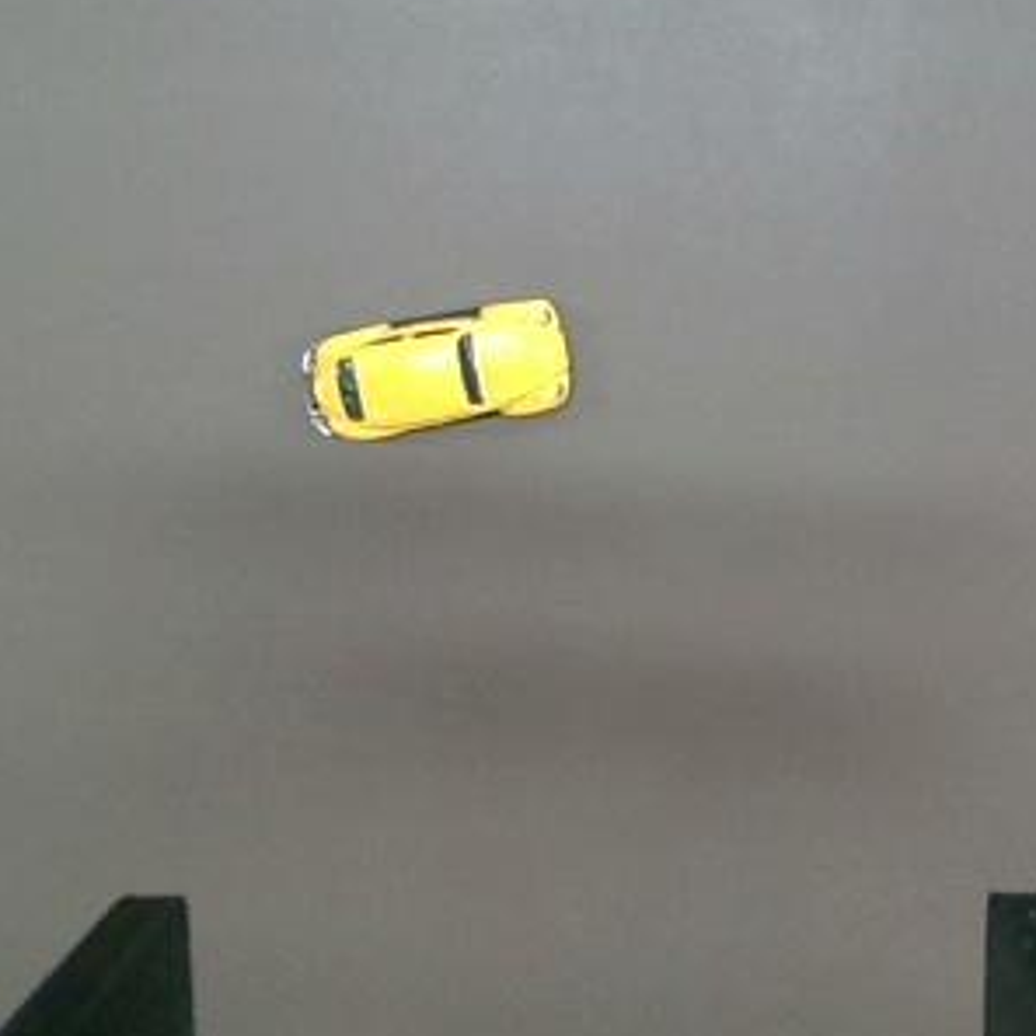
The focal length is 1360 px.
[INFO] longest extent of the yellow beetle car at <469, 364>: 10.6 centimetres.
[INFO] the yellow beetle car at <469, 364> width, estimated: 4.2 centimetres.
